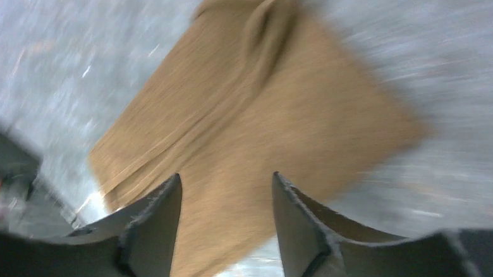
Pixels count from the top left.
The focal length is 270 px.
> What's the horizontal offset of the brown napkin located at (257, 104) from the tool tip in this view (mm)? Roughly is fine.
Right 22 mm.
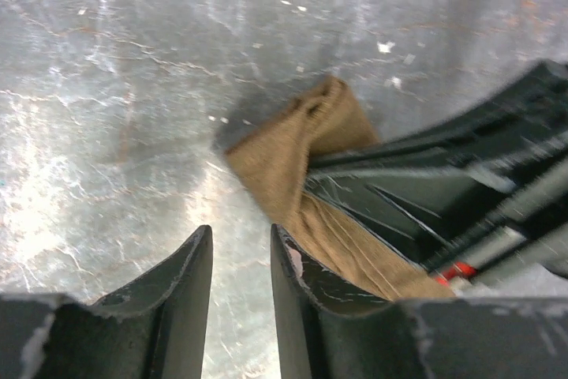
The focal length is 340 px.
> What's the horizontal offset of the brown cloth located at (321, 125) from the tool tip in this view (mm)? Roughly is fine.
Right 46 mm.
